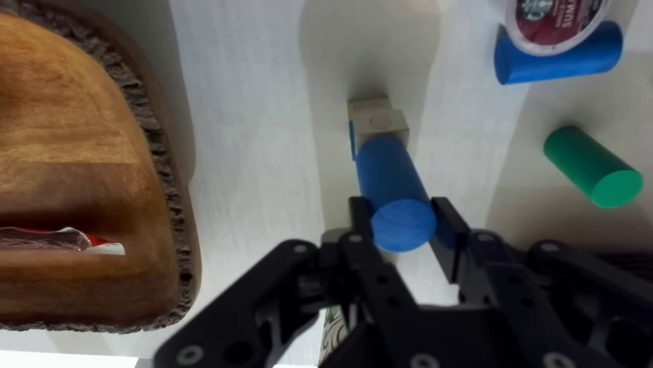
### Give me the range from the camera to the point at [184, 26]. Give it in cm. Leave out the unit.
22.9

### Tell me how far into the scene the green block at [592, 165] sits, measured from the camera. Give it in cm. Leave out the unit.
22.7

### Hey, which is nearer the camera, the point at [381, 187] or the point at [54, 127]?
point at [381, 187]

### What depth would a depth sensor at the camera report for the point at [124, 186], in cm? Leave out the unit.
27.5

### How far off is the point at [126, 112] from whoever took this picture, in cm? Leave out the unit.
21.4

